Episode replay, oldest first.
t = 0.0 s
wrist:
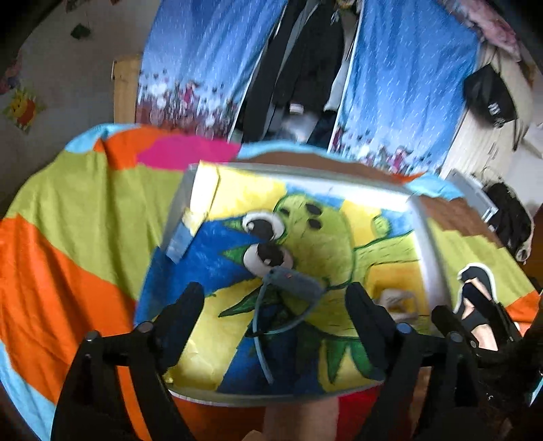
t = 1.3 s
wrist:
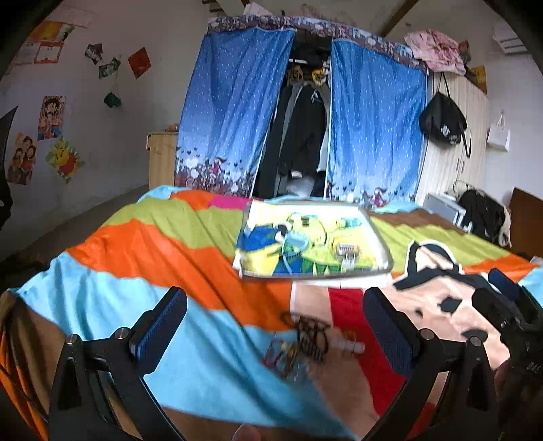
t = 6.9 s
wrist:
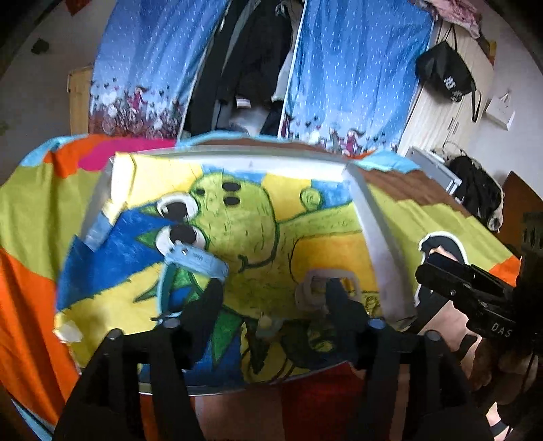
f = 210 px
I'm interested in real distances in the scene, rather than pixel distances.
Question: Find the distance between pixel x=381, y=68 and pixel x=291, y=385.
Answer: About 116.1 cm.

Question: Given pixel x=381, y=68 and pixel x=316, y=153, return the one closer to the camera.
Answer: Pixel x=316, y=153.

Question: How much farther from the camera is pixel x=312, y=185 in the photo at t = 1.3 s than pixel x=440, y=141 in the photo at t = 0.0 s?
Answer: 94.2 cm.

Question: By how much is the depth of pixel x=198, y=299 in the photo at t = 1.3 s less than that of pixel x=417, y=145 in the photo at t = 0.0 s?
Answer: 43.1 cm.

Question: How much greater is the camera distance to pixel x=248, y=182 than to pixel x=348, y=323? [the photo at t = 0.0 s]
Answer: About 5.3 cm.

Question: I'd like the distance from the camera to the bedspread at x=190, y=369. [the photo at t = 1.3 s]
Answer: About 19.7 cm.

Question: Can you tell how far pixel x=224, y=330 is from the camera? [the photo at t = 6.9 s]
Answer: About 16.9 cm.

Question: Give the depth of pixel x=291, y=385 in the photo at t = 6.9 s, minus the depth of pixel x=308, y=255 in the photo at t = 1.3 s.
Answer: -32.0 cm.

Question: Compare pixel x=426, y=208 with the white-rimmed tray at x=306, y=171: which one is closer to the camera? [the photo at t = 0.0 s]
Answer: The white-rimmed tray at x=306, y=171.

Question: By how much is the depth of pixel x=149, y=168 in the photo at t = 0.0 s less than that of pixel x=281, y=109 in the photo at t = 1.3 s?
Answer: 82.9 cm.

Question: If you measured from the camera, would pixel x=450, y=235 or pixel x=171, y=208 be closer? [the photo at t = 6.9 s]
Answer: Pixel x=171, y=208.

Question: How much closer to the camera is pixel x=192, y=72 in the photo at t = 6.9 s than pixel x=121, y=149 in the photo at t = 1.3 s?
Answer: 105.0 cm.

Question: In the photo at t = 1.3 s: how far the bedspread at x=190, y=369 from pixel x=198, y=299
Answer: About 15.4 cm.

